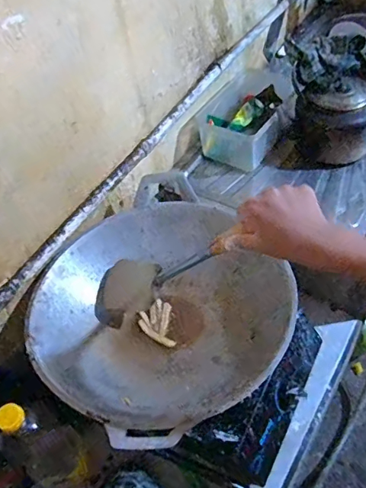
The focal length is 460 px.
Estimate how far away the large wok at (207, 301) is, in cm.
71.3
